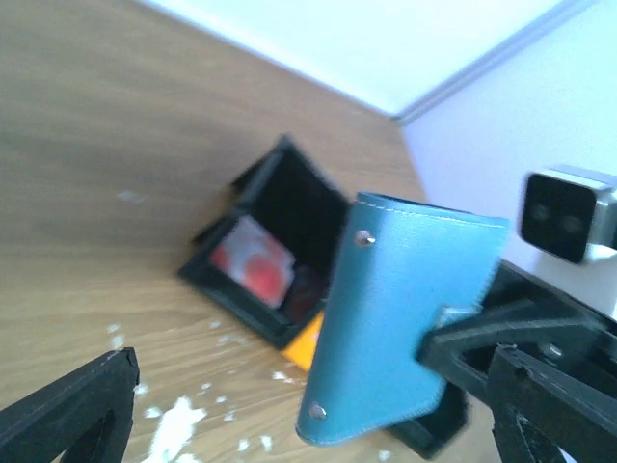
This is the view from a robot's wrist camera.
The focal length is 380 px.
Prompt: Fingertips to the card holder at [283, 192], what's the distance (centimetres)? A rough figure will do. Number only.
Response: 35

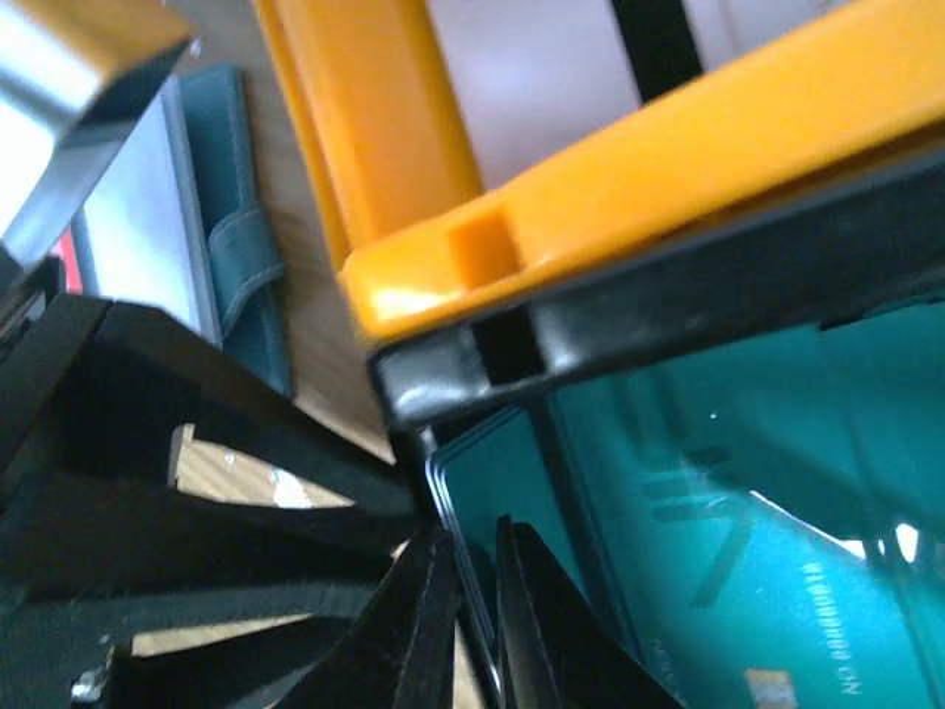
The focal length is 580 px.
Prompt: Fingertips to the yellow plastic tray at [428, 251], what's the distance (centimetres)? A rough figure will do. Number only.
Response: 6

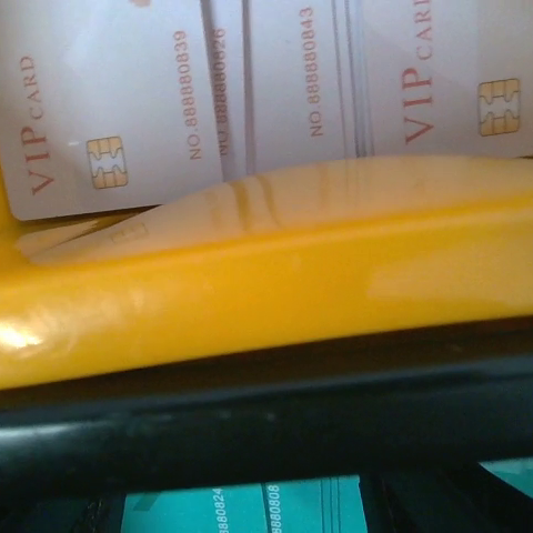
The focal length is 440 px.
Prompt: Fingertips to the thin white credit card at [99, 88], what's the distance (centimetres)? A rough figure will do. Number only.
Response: 8

